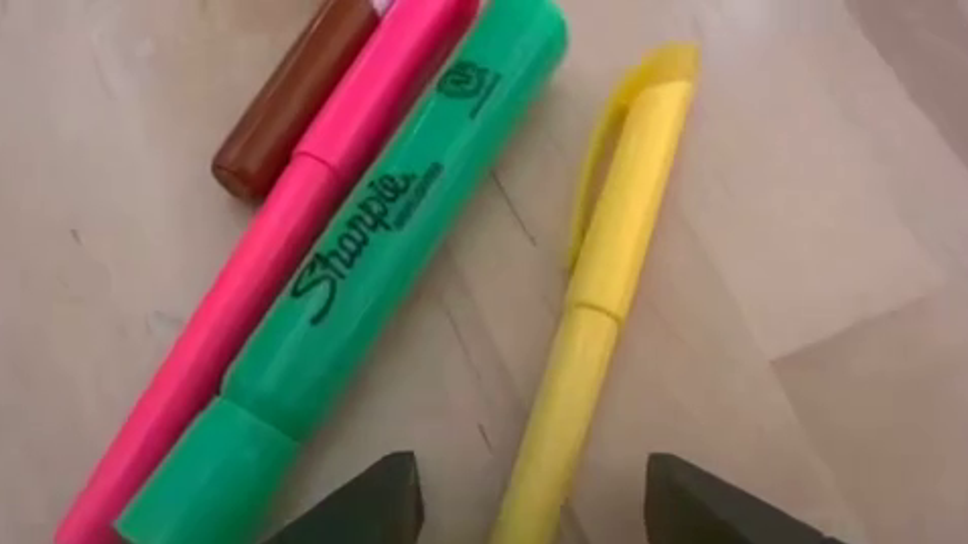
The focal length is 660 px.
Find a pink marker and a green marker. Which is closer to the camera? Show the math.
Pink marker: at (419, 33), depth ≈ 11.3 cm
Green marker: at (191, 518), depth ≈ 9.0 cm
Compare the depths: 9.0 < 11.3
Closer: green marker
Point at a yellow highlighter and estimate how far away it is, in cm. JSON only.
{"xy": [656, 90], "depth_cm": 12.6}
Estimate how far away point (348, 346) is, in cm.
10.0
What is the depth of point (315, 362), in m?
0.098
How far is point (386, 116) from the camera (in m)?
0.113
